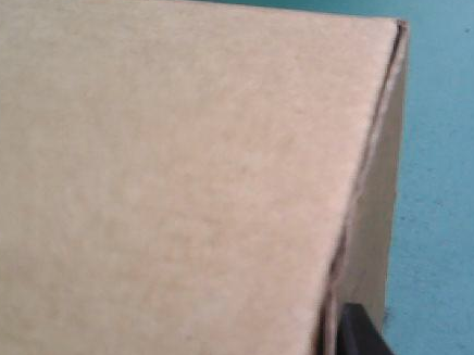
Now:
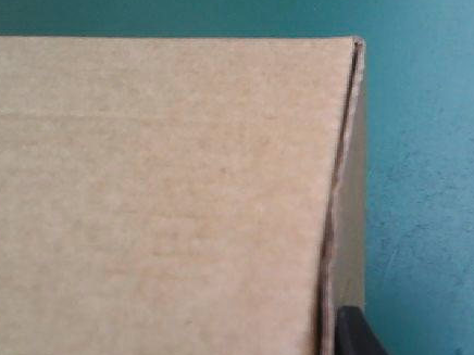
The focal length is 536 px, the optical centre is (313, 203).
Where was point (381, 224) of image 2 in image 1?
hidden
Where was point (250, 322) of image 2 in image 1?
moved
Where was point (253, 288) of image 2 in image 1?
moved
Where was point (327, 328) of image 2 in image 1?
on the gripper
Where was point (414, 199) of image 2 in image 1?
hidden
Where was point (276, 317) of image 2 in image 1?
moved
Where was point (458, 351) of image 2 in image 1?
hidden
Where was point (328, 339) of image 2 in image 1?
on the gripper
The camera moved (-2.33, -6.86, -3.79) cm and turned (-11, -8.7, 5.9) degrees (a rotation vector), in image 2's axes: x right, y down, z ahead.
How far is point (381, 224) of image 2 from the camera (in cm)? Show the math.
Same point in image 1: hidden, so can't triangulate
Depth by eye ≈ 33.6 cm
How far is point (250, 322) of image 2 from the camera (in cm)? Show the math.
Same point in image 1: it moved, so can't triangulate
Depth by eye ≈ 7.9 cm
